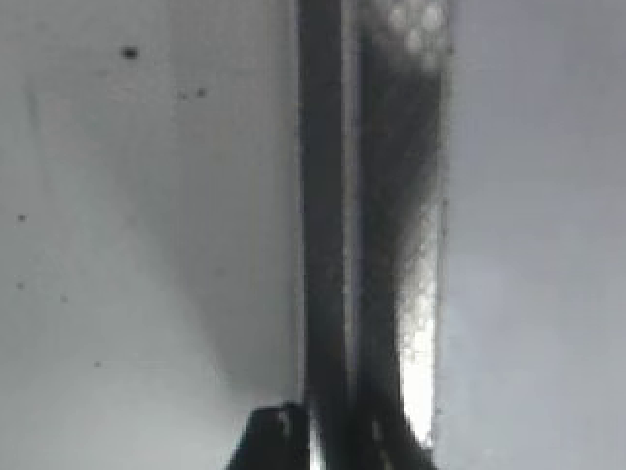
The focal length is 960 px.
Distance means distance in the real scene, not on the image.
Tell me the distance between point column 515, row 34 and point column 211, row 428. 60 millimetres.
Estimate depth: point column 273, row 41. 102 millimetres.
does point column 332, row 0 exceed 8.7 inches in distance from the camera No.
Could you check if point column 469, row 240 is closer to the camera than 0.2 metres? Yes.
